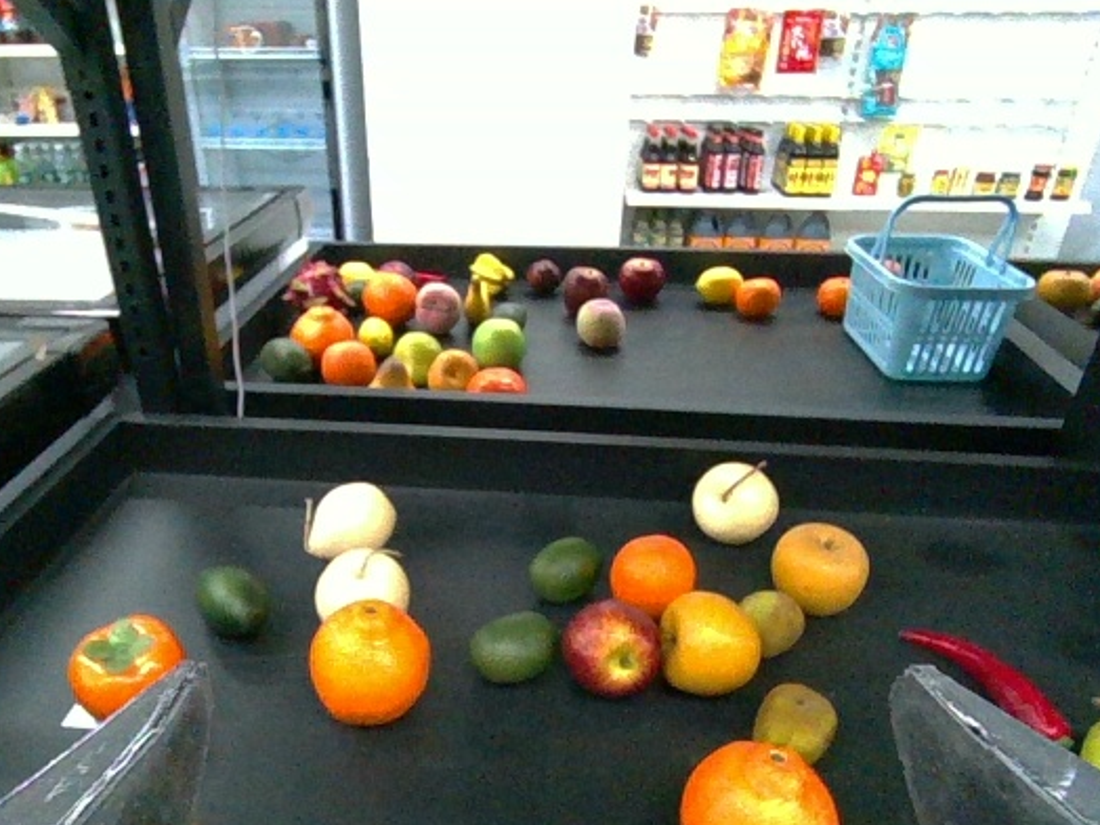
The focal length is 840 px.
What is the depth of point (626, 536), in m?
0.907
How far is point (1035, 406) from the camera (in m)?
1.287
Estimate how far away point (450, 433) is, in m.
0.979
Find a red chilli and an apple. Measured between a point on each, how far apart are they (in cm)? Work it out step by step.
Red chilli: at (985, 677), depth: about 70.4 cm
Apple: at (614, 645), depth: about 66.5 cm
Offset in the image plane: about 32.5 cm
Depth offset = 70.4 - 66.5 = 3.9 cm
Total distance = sqrt(offset in the image plane^2 + depth offset^2) = sqrt(32.5^2 + 3.9^2) = 32.7 cm
